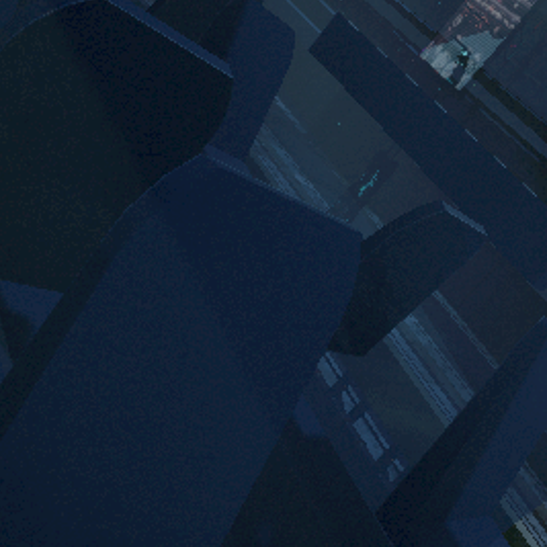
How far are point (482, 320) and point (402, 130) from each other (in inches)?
670

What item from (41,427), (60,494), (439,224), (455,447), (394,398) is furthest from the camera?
(394,398)

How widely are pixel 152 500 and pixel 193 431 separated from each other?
14cm

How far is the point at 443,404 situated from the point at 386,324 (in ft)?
36.8

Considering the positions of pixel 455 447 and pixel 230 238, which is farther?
pixel 455 447

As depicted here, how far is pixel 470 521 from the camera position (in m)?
1.98

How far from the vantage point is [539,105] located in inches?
754

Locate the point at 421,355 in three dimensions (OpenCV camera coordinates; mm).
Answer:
(3389, 1851, 14331)

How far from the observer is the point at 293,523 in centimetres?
209

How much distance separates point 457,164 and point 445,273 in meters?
0.62

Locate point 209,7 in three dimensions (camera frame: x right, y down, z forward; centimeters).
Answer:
(-28, -134, 343)

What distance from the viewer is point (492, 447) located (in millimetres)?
1826

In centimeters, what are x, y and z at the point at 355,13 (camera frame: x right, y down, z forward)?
(287, -859, 2170)

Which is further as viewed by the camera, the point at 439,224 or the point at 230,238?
the point at 439,224

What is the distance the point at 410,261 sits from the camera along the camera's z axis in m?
2.21

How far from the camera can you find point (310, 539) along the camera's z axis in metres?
2.05

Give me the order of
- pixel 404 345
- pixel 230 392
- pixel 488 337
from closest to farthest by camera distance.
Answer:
pixel 230 392 → pixel 404 345 → pixel 488 337

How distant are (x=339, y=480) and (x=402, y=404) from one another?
1.64 ft

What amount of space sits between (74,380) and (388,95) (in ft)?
8.36

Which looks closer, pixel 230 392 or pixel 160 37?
pixel 230 392

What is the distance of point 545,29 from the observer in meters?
19.6

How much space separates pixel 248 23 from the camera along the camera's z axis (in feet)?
10.1

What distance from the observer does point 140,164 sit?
1532 millimetres
